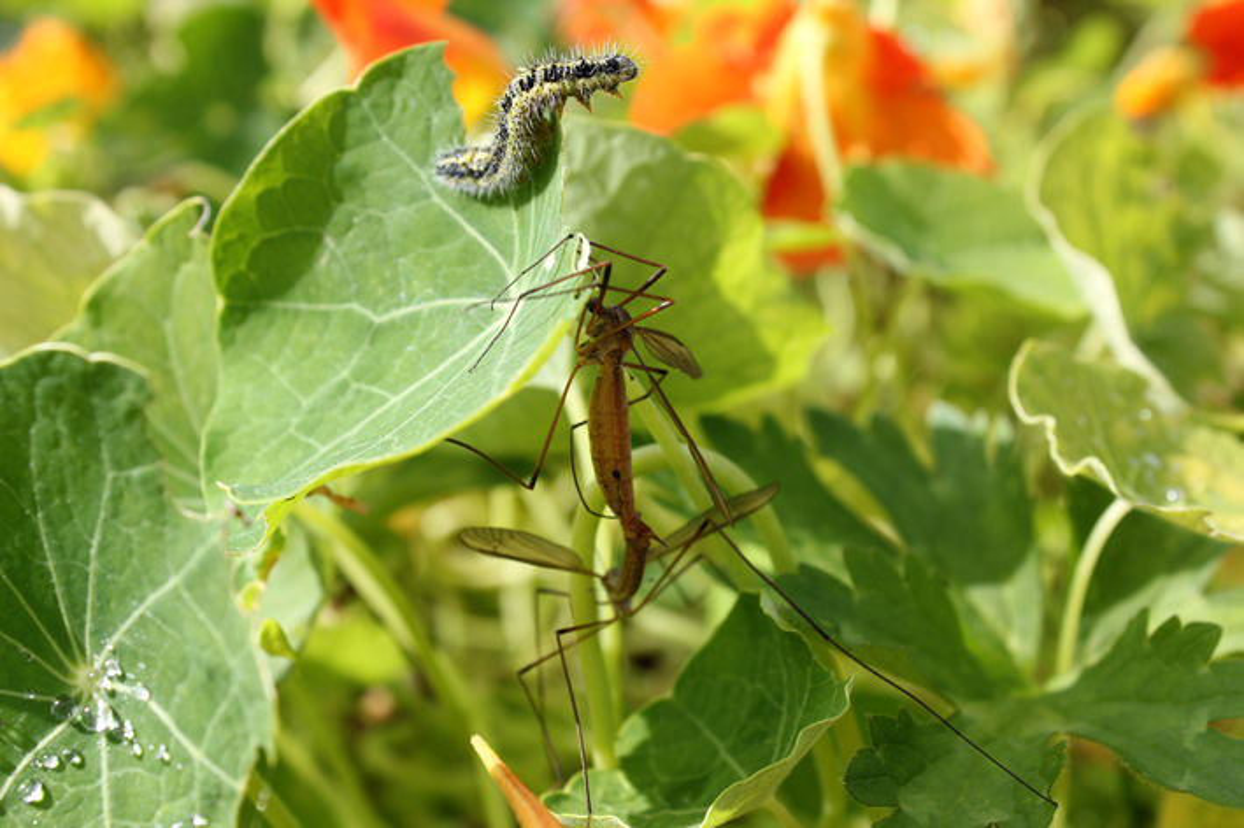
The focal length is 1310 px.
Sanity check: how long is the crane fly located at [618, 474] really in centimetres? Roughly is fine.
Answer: 7 cm
